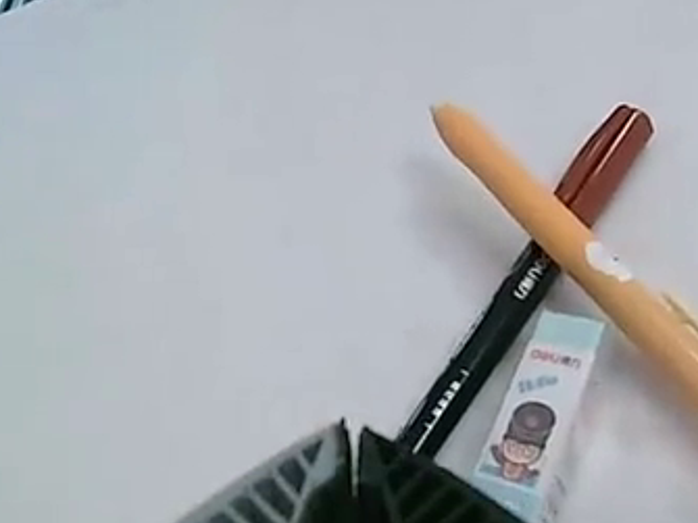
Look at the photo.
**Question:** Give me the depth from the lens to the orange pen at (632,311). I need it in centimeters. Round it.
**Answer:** Depth: 17 cm.

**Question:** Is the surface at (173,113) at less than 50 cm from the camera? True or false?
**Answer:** True

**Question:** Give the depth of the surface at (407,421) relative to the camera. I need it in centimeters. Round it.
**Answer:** It's roughly 20 cm from the lens.

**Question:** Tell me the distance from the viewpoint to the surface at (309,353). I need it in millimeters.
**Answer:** About 221 mm from the camera.

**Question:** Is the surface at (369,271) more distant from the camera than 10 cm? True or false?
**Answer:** True

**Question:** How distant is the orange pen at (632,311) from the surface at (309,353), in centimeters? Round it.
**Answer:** Around 8 cm.

